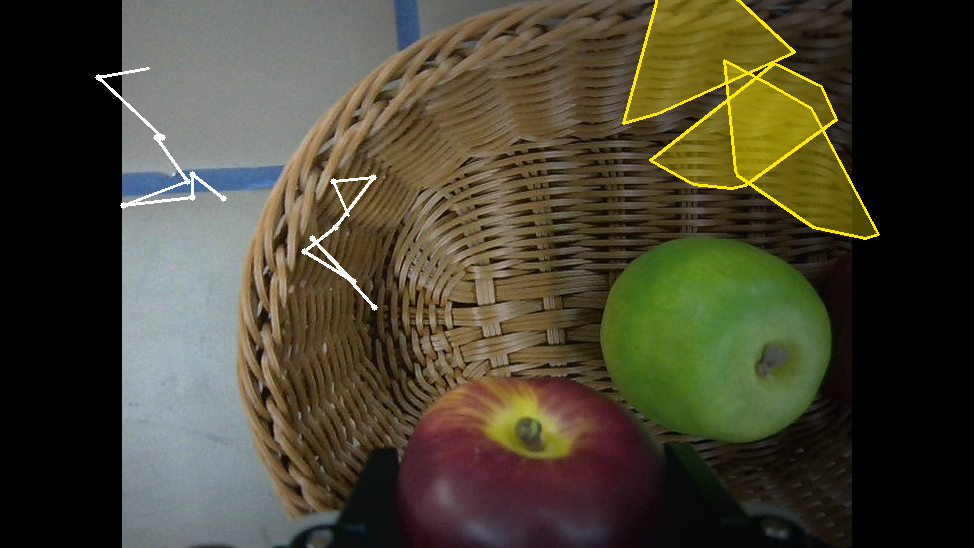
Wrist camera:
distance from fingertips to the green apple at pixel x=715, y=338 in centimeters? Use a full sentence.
Measured from the fingertips, the green apple at pixel x=715, y=338 is 7.7 cm away.
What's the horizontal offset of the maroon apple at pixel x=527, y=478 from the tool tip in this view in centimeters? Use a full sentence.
Measured left/right from the fingertips, the maroon apple at pixel x=527, y=478 sits 0.3 cm left.
